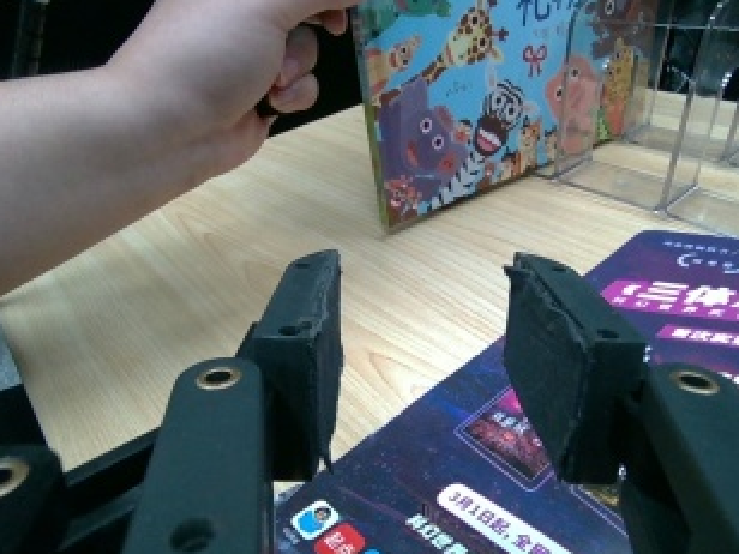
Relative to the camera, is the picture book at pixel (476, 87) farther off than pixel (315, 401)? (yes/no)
Yes.
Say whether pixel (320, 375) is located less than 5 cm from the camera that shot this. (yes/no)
No.
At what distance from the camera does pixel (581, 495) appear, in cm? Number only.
14.9
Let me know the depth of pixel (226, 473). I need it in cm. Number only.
5.6
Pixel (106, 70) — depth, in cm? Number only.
21.9
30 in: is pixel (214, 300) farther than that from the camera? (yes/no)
No.
